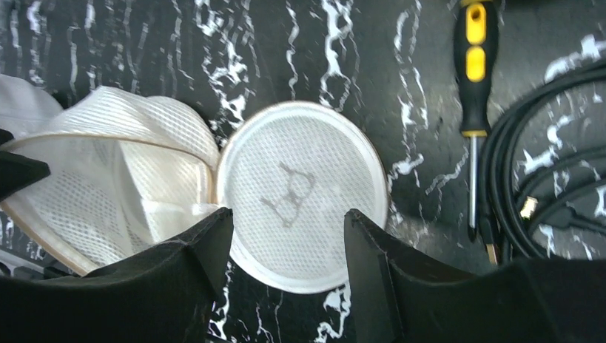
Question: How far from the camera would you say the spot at (x=329, y=46) is? Use m.
Answer: 0.260 metres.

Question: How far away from the viewer does the spot at (x=30, y=168) sit? Use m.
Answer: 0.246 metres.

Question: how far away is the spot at (x=596, y=223) from the camera in this shot
Use m.
Answer: 0.188 metres.

Question: How far is the spot at (x=110, y=154) from me, looking through this camera? Use m.
Answer: 0.309 metres.

